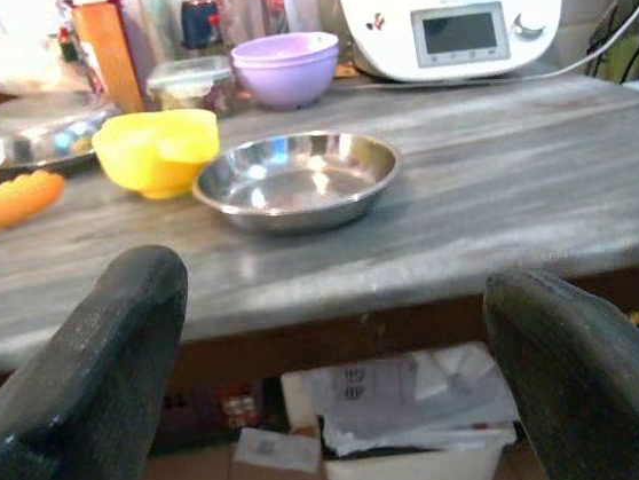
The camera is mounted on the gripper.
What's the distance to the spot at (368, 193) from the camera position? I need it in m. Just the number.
0.32
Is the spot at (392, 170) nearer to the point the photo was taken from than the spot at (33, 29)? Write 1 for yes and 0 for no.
1
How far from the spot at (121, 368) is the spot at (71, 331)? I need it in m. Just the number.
0.01
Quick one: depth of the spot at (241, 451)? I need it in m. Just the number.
0.96
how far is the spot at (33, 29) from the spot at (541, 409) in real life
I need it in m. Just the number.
0.93
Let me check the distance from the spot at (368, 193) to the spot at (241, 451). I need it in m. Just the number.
0.83
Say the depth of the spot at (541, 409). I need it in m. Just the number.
0.08
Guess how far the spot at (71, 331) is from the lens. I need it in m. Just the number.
0.06
